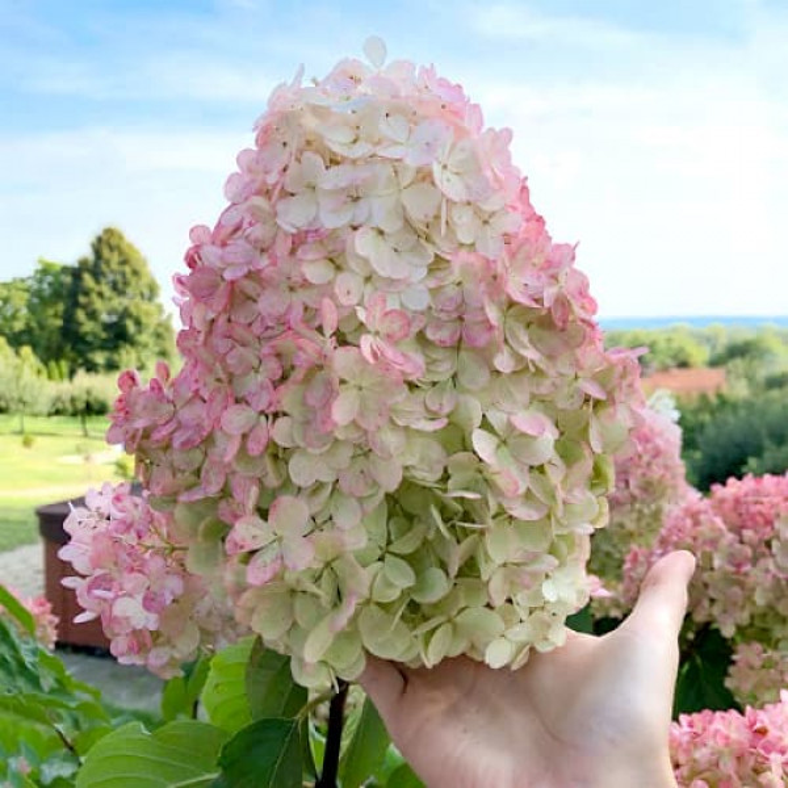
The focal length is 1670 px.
Query: To pick up the panicle hydrangea bloom seen at (382, 388), how wide is it across? Tell me briefly.
Result: About 232 mm.
Query: To pick up the flower stem seen at (334, 737), how wide is it across? Tell me briefly.
Result: About 8 mm.
Query: Figure out whether the green leaf seen at (229, 687) or the panicle hydrangea bloom seen at (382, 388) is nearer the camera. Tell me briefly.
Result: The nearer one is the panicle hydrangea bloom.
Query: I want to know how far the panicle hydrangea bloom seen at (382, 388) is from the green leaf seen at (229, 687). Tell me briefly.
Result: The distance is about 271 mm.
